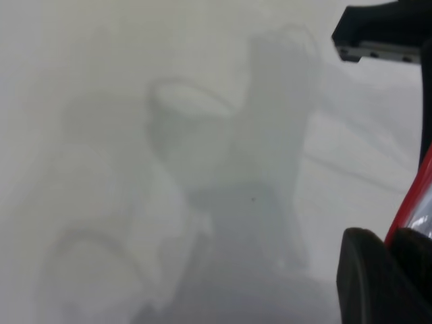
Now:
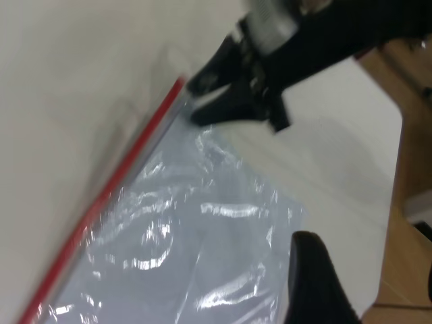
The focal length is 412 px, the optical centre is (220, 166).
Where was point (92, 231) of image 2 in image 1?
out of view
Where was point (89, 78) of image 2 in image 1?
[26, 65]
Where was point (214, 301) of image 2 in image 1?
out of view
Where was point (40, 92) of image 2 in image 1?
out of view
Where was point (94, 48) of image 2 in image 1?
[31, 15]
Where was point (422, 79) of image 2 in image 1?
out of view
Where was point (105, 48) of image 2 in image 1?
[51, 12]
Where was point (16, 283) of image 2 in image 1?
out of view
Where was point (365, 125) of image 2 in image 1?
out of view
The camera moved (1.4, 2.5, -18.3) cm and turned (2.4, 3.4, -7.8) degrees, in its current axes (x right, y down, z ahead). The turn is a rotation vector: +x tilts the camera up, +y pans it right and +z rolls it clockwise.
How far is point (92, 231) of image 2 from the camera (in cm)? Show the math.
Match in image 1: out of view, so can't triangulate
Depth ~ 37.1 cm
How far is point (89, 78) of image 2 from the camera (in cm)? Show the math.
Match in image 1: (26, 65)
Lens distortion: small
With the camera's turn undone = (26, 65) rotated by (-2.4, -3.4, 7.8) degrees = (12, 53)
Disparity in x = 12 - 89 = -77 px
Pixels from centre = 12 - 220 = -208 px
Depth = (focal length * move right - pixels from centre * move ahead) / disparity = (412 * 1.4 - (-208) * (-18.3)) / (-77) = (576.8 - 3806.4) / (-77) = -3229.6 / (-77) = 41.9 cm
